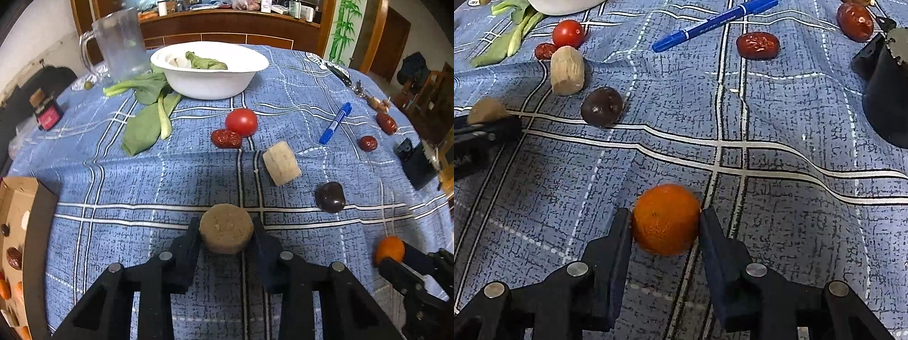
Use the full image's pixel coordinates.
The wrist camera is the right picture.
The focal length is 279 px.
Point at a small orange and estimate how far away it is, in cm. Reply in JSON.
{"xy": [665, 224], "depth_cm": 10.7}
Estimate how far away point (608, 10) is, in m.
0.271
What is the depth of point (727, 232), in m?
0.127
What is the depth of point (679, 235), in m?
0.108
